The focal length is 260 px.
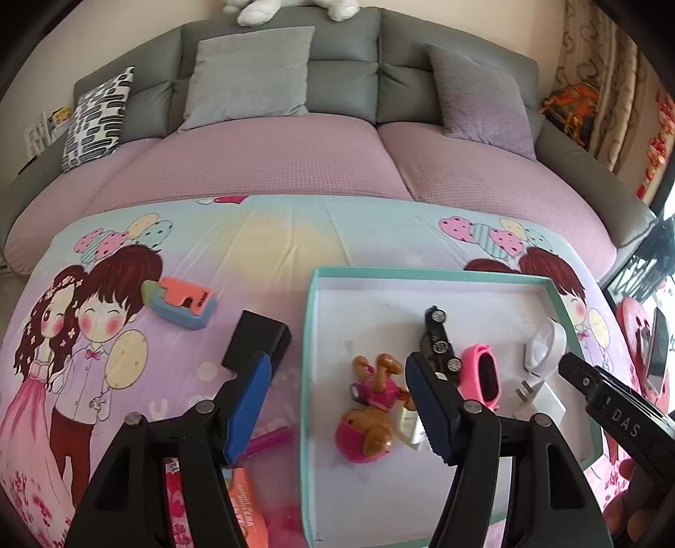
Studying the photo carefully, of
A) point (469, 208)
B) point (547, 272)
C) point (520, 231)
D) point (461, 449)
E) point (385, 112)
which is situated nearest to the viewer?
point (461, 449)

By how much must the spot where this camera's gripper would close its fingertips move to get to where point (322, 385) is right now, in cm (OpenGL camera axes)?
(-1.1, -4.1, -6.6)

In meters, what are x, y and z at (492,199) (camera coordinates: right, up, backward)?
(0.312, 0.182, -0.429)

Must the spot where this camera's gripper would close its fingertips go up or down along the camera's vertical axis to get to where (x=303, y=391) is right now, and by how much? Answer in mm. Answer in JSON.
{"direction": "down", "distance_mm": 34}

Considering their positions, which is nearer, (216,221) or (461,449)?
(461,449)

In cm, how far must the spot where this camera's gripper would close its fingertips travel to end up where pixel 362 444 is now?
6.2

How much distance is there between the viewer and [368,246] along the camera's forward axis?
29.3 centimetres

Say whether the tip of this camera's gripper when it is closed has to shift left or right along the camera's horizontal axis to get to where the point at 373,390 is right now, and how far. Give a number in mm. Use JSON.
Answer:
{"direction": "right", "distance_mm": 25}

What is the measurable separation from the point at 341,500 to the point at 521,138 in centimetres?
104.8

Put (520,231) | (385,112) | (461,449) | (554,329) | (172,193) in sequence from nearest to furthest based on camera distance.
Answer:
1. (461,449)
2. (554,329)
3. (520,231)
4. (172,193)
5. (385,112)

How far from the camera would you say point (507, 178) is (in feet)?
1.581

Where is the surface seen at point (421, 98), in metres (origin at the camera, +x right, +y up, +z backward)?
(0.287, 0.648, -0.666)

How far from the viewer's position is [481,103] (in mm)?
570

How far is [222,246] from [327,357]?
7.13 inches

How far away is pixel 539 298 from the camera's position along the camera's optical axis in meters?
0.260

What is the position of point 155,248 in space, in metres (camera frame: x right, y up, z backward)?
(-0.234, 0.054, -0.273)

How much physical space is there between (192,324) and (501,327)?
308 millimetres

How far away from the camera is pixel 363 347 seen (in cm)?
21.8

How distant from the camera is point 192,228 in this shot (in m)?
0.300

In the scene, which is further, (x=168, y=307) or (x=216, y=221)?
(x=216, y=221)

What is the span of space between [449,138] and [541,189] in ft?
0.999

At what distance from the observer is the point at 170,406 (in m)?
0.173

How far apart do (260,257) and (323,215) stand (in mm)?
103

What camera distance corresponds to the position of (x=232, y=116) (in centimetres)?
58.7

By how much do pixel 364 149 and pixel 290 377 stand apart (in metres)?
0.501

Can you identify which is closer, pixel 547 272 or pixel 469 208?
pixel 547 272

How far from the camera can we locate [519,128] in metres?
0.599
